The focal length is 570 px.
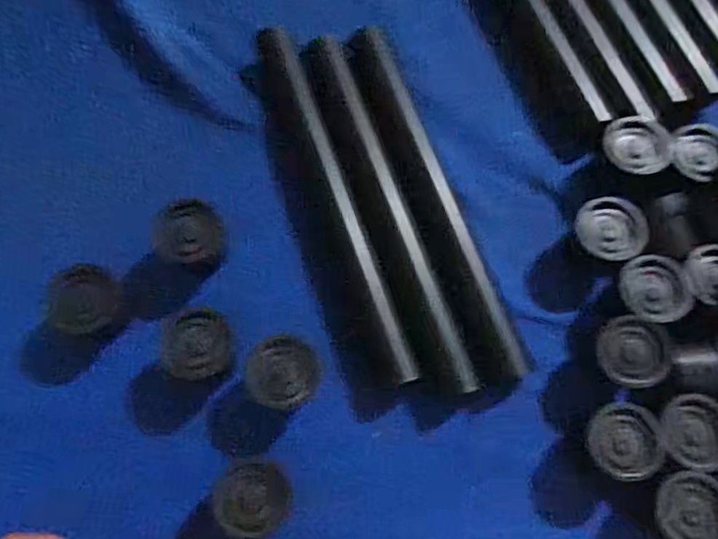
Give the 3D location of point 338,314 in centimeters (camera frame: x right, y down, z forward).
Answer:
(-1.1, 2.4, 30.5)

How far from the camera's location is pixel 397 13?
0.35 m

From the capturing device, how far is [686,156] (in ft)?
1.05

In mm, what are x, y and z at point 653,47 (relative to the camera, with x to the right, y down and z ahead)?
(182, -137, 353)

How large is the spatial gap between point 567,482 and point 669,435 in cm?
5.6

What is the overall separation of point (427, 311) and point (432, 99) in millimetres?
131

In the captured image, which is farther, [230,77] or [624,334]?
[230,77]

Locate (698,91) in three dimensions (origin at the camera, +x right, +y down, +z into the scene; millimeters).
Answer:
(204, -107, 345)

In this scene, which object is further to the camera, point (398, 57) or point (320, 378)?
point (398, 57)

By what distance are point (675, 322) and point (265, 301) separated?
0.696 feet

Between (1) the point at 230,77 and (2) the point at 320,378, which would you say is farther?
(1) the point at 230,77

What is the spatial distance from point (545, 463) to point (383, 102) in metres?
0.22

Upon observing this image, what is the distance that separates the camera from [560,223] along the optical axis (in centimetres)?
33.6

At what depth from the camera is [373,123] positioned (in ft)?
1.08

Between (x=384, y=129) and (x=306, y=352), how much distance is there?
0.14 meters

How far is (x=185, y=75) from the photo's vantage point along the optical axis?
0.35 metres

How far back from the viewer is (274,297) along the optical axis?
308 millimetres

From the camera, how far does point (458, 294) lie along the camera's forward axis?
1.008ft

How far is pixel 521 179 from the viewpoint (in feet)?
1.12

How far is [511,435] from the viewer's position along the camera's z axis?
0.30m

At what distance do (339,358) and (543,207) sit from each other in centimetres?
14.9
